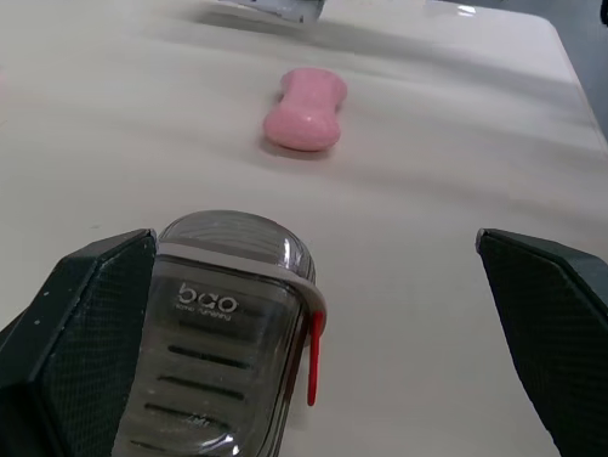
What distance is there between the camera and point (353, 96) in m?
0.39

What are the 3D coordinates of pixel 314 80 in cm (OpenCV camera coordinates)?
(0.8, -10.6, 34.4)

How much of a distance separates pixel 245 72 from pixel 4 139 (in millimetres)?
192

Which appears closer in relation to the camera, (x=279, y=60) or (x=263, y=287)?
(x=263, y=287)

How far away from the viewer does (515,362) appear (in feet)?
0.30

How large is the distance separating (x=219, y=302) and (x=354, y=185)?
0.15 metres

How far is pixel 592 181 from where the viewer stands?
336 mm

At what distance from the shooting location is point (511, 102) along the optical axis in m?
0.42

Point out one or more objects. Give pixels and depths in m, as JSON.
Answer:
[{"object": "case", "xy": [206, 357], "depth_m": 0.151}]

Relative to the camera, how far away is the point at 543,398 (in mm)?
81

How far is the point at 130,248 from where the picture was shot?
0.276ft

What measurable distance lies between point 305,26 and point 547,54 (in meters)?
0.26

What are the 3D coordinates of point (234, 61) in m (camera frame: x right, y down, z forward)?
(-0.061, -0.146, 0.413)

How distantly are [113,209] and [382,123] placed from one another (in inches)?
8.11

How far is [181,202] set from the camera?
0.867 feet

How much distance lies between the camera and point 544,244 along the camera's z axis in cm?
8.7

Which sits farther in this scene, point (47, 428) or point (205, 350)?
point (205, 350)
